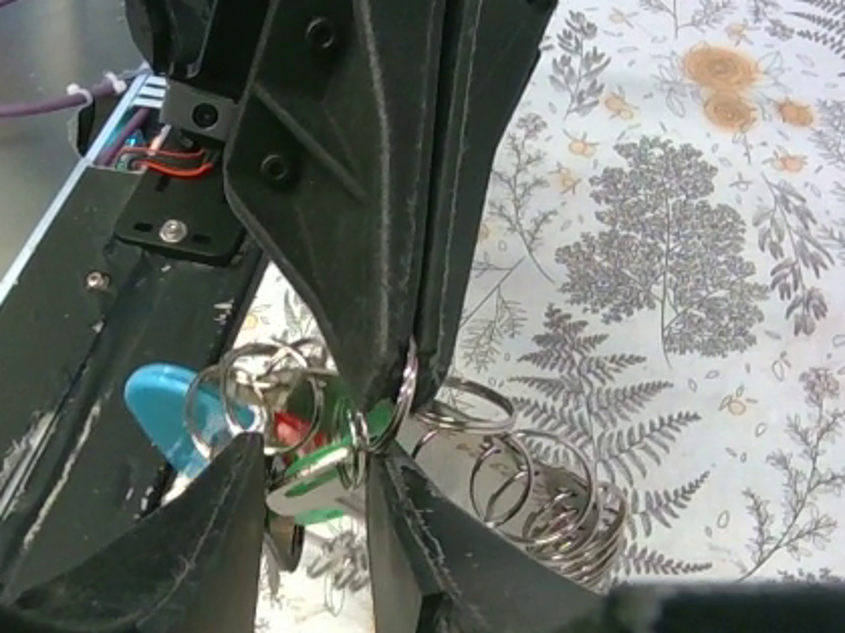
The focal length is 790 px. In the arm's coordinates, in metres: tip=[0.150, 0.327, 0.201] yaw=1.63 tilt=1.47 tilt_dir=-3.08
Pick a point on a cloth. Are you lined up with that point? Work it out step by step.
Cloth: at (720, 208)
Spot straight below the gripper: (314, 458)
Offset right in the image ≈ 0.213 m
Offset up in the image ≈ 0.243 m
Image right, in the arm's axes = (cos(yaw), sin(yaw)) = (cos(1.63), sin(1.63)) = (-0.059, 0.998)
Image up, in the arm's axes = (-sin(yaw), cos(yaw)) = (-0.998, -0.059)
Move = offset right * image right + offset up * image up = 0.213 * (-0.059, 0.998) + 0.243 * (-0.998, -0.059) = (-0.255, 0.198) m
New position = tip + move = (0.150, 0.327) + (-0.255, 0.198) = (-0.105, 0.525) m
Distance to move = sqrt((-0.255)^2 + 0.198^2) = 0.323 m
Lined up (within 0.02 m)? 0.323 >= 0.02, so no
